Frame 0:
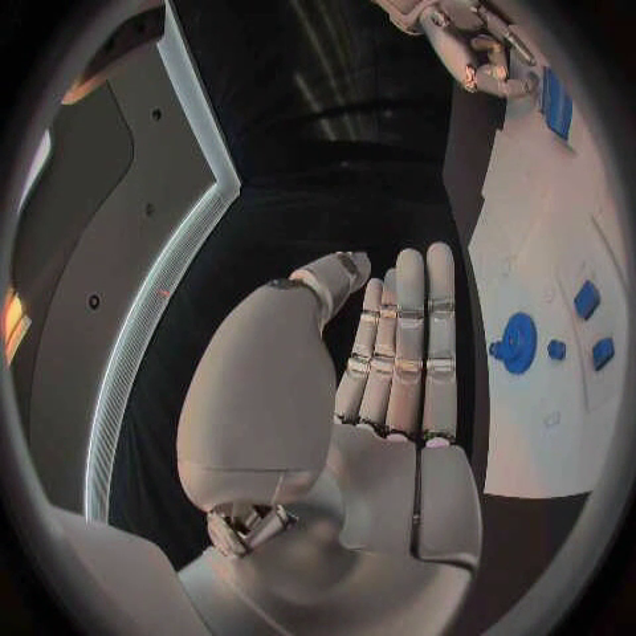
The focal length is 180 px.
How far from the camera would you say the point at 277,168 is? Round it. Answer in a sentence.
It's about 140 cm away.
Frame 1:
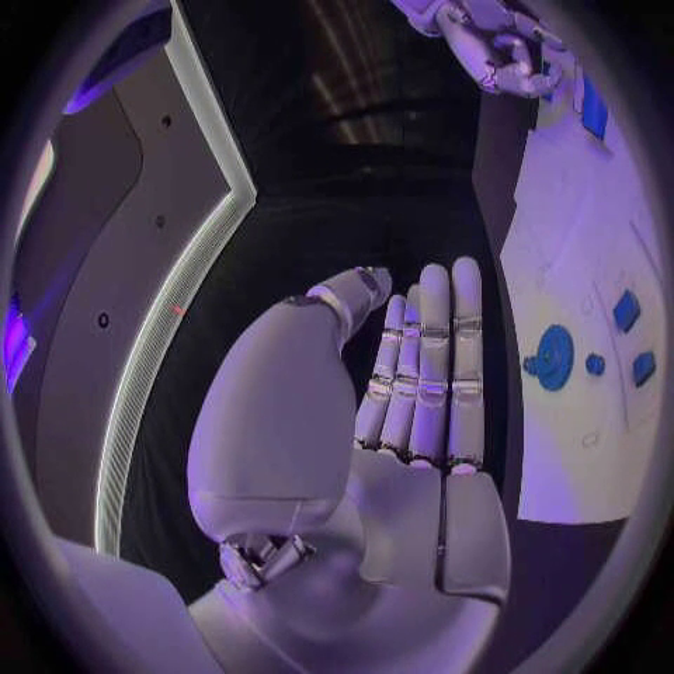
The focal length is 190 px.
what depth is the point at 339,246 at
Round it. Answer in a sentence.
It's roughly 96 cm from the lens.
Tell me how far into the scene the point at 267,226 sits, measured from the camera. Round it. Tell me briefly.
125 cm or so.
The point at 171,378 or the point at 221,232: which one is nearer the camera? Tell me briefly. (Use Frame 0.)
the point at 171,378
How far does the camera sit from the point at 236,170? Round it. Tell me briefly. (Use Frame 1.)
Estimated at 137 cm.
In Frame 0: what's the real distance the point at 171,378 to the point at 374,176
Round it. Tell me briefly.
Straight line: 167 cm.
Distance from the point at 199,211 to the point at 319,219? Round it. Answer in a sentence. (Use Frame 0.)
The distance is about 114 cm.
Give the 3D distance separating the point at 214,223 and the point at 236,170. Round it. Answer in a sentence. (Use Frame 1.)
The distance is about 51 cm.
